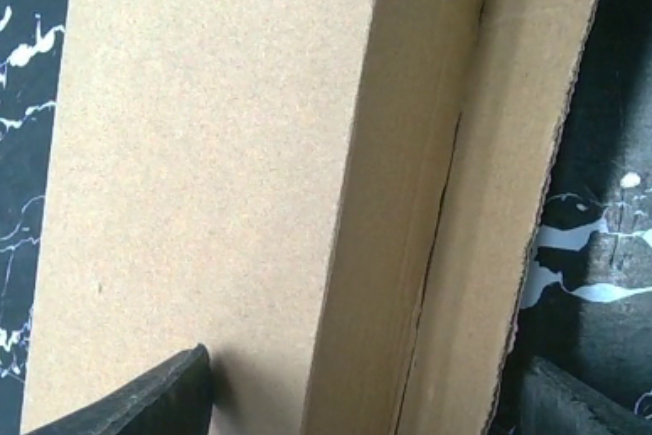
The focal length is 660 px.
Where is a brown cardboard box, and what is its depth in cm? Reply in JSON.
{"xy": [307, 125], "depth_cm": 13.5}
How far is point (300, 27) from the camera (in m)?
0.134
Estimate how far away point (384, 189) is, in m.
0.144
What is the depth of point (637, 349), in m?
0.154
